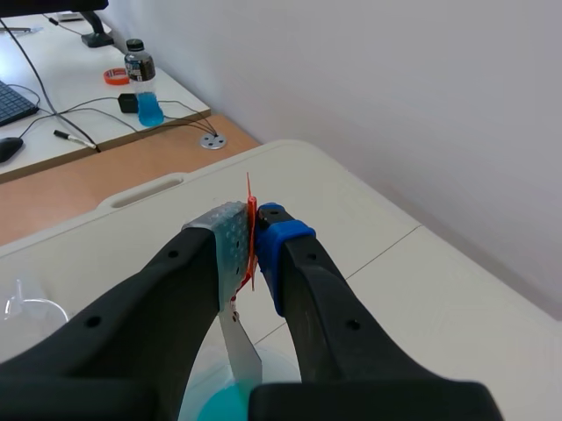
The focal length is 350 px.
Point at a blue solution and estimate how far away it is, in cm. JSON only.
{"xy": [151, 116], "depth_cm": 96.0}
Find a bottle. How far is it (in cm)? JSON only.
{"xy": [139, 63], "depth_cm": 84.1}
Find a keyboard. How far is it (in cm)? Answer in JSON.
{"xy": [16, 107], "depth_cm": 95.8}
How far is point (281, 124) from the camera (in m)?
0.85
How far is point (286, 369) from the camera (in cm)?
32.3
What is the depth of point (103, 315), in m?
0.07
